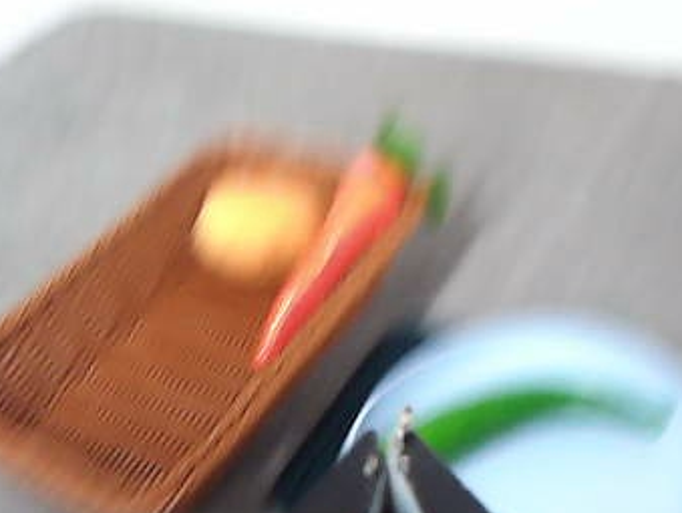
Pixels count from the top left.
Say which is nearer to the lens: the point at x=260, y=485 or the point at x=258, y=216.
the point at x=260, y=485

How distant is the point at x=258, y=216 from the point at x=274, y=157?
around 6.0 cm

What is the depth value of the point at x=419, y=1?
around 82.5 cm

Find the distance between the point at x=395, y=31 and the camera.
around 85.8 cm

Am I right that the point at x=648, y=334 is closer to the camera than the point at x=274, y=157, or not? Answer yes or no.
yes

